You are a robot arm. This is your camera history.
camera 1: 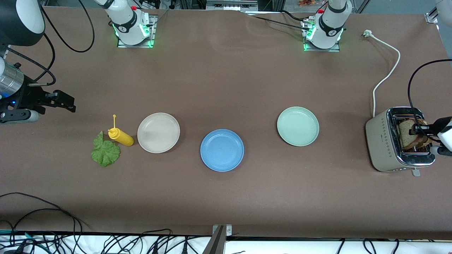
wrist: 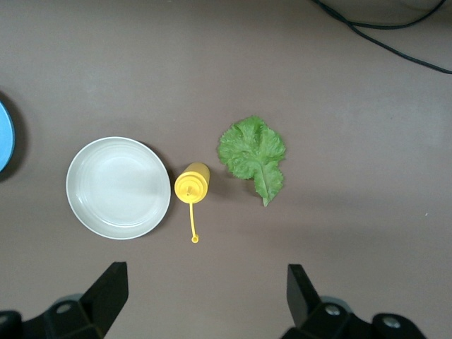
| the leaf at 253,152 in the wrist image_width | 14.4 centimeters |
